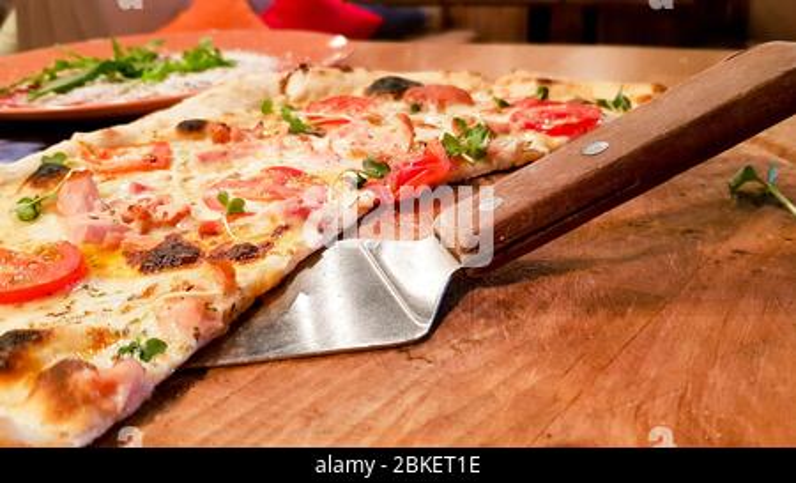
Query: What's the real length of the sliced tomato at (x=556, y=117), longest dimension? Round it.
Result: ~5 cm.
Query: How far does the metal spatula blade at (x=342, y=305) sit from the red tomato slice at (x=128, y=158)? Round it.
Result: ~20 cm.
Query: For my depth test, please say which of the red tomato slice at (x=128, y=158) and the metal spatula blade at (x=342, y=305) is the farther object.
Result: The red tomato slice.
